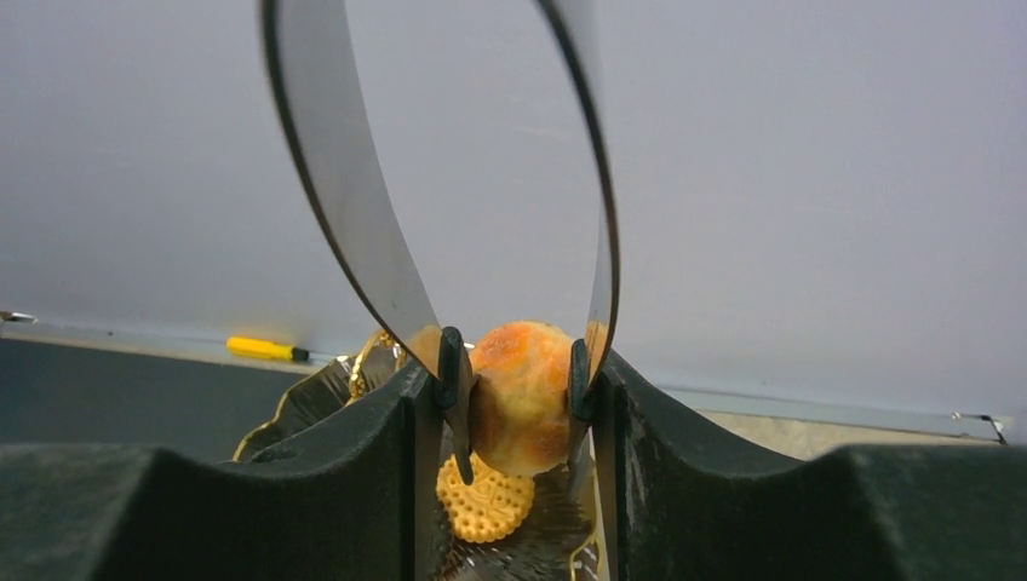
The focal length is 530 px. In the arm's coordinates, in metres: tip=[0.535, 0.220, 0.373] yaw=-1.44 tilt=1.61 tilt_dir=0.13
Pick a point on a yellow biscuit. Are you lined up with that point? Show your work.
Yellow biscuit: at (486, 505)
Spot straight below the gripper: (517, 353)
Gap right in the picture ≈ -0.012 m
Gap up in the picture ≈ -0.001 m
Picture right, in the arm's axes = (cos(yaw), sin(yaw)) = (cos(-1.44), sin(-1.44)) = (0.130, -0.991)
Picture up, in the arm's axes = (-sin(yaw), cos(yaw)) = (0.991, 0.130)
Move = gap right · picture right + gap up · picture up = -0.012 · (0.130, -0.991) + (-0.001) · (0.991, 0.130) = (-0.003, 0.012) m
New position = tip + move = (0.535, 0.220) + (-0.003, 0.012) = (0.532, 0.232) m
Distance to move = √((-0.003)² + 0.012²) = 0.012 m
Lined up (within 0.02 m)? 0.012 < 0.02, so yes
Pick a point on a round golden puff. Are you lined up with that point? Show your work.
Round golden puff: at (518, 418)
Spot straight below the gripper: (517, 353)
Gap right in the picture ≈ 0.000 m
Gap up in the picture ≈ -0.021 m
Picture right, in the arm's axes = (cos(yaw), sin(yaw)) = (cos(-1.44), sin(-1.44)) = (0.130, -0.991)
Picture up, in the arm's axes = (-sin(yaw), cos(yaw)) = (0.991, 0.130)
Move = gap right · picture right + gap up · picture up = 0.000 · (0.130, -0.991) + (-0.021) · (0.991, 0.130) = (-0.021, -0.003) m
New position = tip + move = (0.535, 0.220) + (-0.021, -0.003) = (0.514, 0.217) m
Distance to move = √((-0.021)² + (-0.003)²) = 0.021 m
Lined up (within 0.02 m)? 0.021 ≥ 0.02, so no
